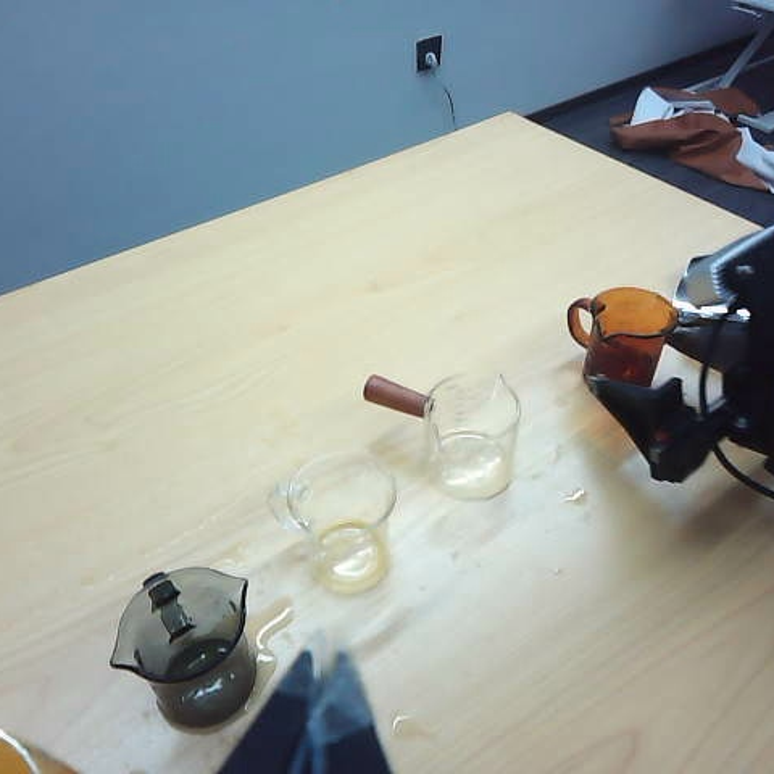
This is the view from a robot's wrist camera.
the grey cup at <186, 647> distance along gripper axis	21.2 cm
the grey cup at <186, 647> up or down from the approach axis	down
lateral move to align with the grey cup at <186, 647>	left by 10.3 cm
